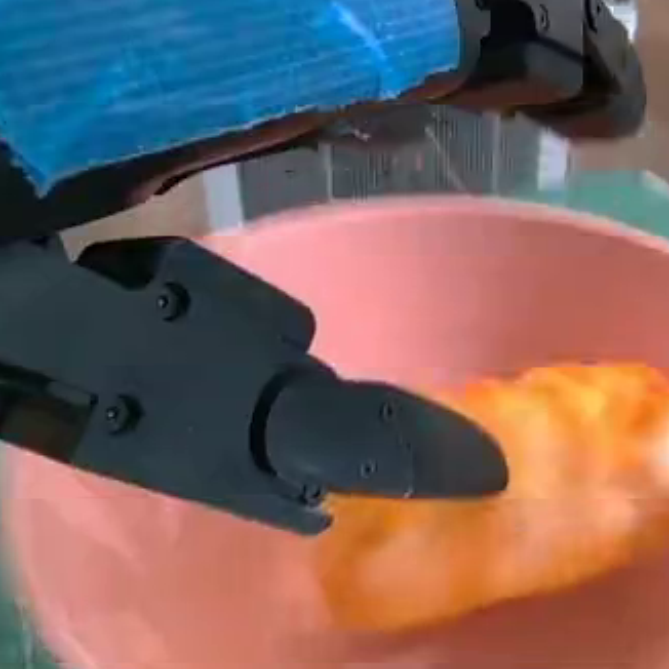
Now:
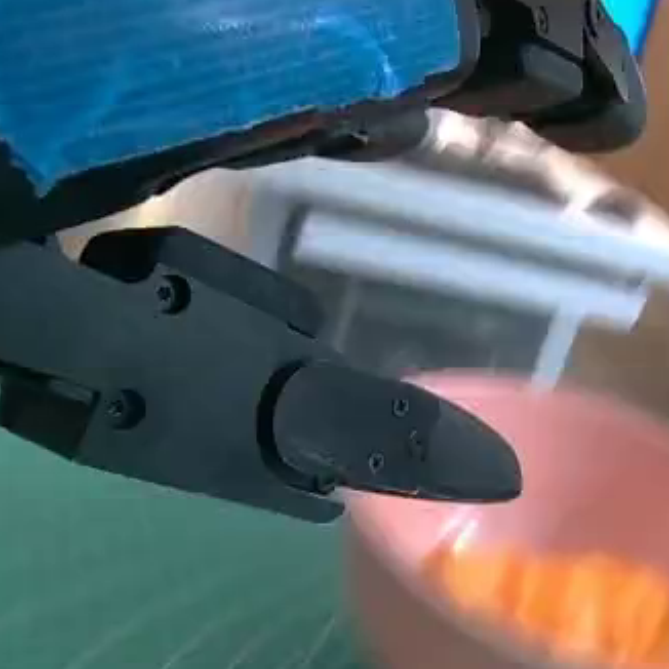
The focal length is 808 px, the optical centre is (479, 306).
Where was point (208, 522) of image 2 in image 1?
hidden
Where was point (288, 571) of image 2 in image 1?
hidden
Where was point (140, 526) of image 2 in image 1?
out of view
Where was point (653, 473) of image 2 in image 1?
[589, 275]
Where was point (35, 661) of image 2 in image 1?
out of view
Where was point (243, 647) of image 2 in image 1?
hidden
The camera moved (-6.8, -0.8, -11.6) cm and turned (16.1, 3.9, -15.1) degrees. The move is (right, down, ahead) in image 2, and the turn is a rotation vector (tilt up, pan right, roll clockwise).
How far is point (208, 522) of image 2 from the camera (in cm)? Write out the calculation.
Match in image 1: hidden, so can't triangulate
Depth ≈ 37.3 cm
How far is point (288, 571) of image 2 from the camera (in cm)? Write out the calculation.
Match in image 1: hidden, so can't triangulate
Depth ≈ 35.8 cm
